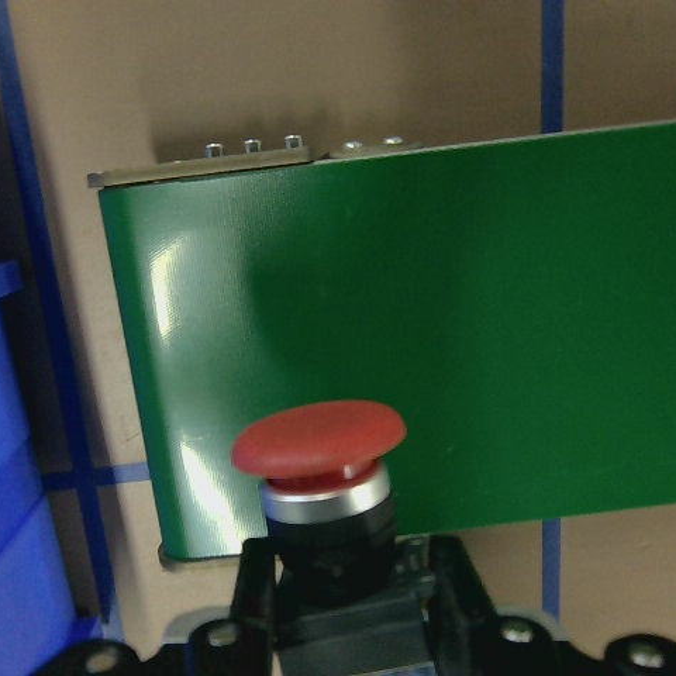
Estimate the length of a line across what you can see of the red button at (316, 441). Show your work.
True span: about 4.0 cm
Edge pixels: (235, 445), (403, 438)
Apparent span = sqrt((403 - 235)^2 + (445 - 438)^2) = 168 px
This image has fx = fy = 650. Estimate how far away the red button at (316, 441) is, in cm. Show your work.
Depth = focal length * true span / apparent span = 650 * 4.0 / 168 = 15.5 cm
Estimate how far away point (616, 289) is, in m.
0.220
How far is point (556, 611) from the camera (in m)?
0.323
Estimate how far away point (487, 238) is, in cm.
21.5
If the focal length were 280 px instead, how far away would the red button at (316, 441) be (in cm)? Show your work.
Depth = focal length * true span / apparent span = 280 * 4.0 / 168 = 6.7 cm
